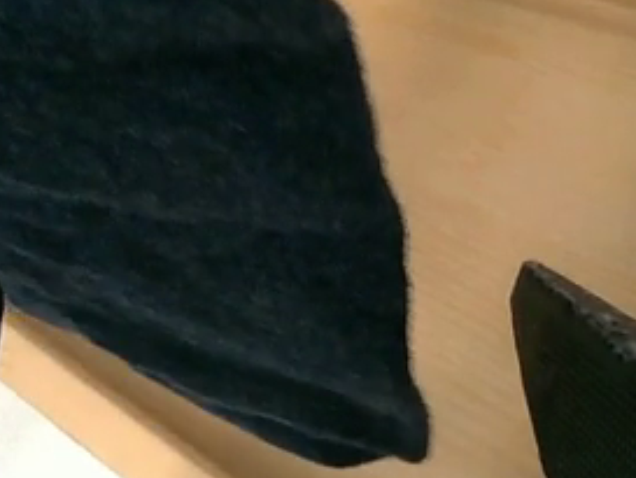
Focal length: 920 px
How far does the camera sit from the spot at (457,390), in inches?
11.8
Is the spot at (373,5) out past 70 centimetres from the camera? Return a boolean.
False
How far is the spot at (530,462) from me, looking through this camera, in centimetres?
28.3
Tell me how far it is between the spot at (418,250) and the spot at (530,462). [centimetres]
8.1
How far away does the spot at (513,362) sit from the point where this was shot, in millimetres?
297
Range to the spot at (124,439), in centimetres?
27.9
